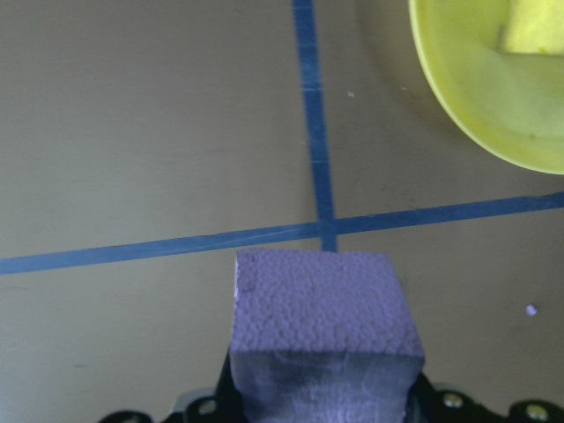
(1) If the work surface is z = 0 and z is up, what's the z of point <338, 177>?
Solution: 0 mm
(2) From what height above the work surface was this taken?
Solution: 202 mm
